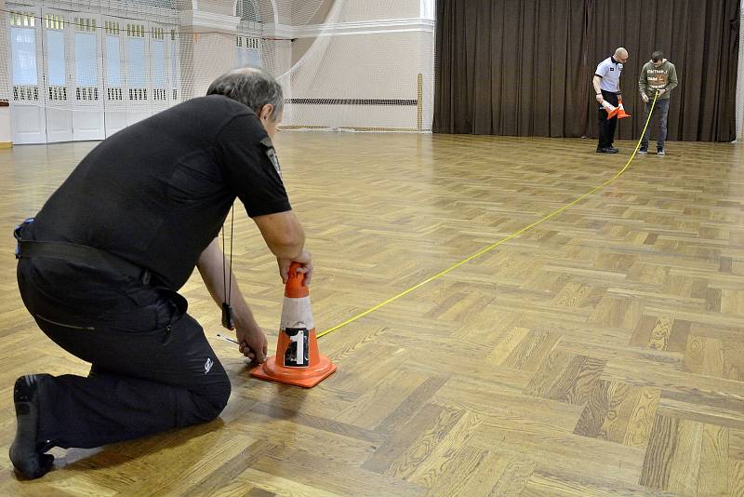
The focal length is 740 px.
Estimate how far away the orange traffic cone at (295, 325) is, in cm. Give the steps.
Endpoints: (300, 264), (258, 378)
Physical size ≈ 37.0 cm
Apparent size = √((300 − 258)² + (378 − 264)²) = 121 px
Depth = focal length × physical size ÷ apparent size = 740 × 37.0 ÷ 121 = 226.3 cm
